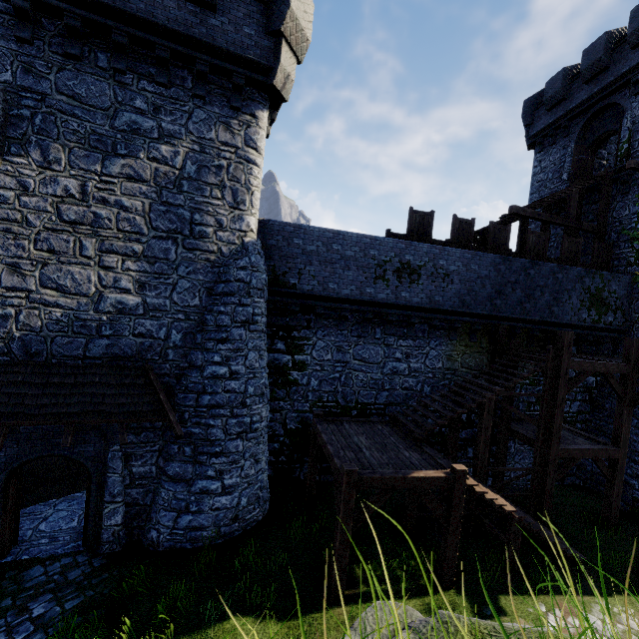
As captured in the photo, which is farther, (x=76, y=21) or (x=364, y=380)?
(x=364, y=380)

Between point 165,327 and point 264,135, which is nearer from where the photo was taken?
point 165,327

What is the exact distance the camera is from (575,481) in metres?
15.8

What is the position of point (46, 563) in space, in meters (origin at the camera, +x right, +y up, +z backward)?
(-7.20, -6.43, -8.42)

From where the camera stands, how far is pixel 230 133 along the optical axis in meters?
9.63

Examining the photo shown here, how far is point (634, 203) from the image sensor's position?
1552 centimetres

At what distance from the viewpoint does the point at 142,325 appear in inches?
359

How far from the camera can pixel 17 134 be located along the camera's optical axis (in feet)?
25.8

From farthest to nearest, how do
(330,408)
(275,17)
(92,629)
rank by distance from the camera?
(330,408) > (275,17) > (92,629)

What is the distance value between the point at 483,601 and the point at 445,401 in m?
5.31

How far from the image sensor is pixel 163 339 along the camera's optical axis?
9.35 metres

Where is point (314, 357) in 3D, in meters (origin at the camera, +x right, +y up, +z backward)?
(-0.22, -1.54, -12.80)

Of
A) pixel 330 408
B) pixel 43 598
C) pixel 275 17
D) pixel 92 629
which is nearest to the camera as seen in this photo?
pixel 92 629

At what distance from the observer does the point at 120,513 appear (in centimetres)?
909

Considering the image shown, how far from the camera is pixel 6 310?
8008 millimetres

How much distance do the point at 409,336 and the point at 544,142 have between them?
18831 millimetres

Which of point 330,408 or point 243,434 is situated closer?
point 243,434

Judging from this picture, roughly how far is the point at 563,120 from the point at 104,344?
2696 cm

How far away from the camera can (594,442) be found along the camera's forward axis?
12.2 m

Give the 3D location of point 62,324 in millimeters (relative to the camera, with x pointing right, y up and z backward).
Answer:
(-6796, -145, -8445)

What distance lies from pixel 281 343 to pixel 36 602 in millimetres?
9081

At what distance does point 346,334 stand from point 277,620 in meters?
8.73

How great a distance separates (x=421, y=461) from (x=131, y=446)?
8.29 meters
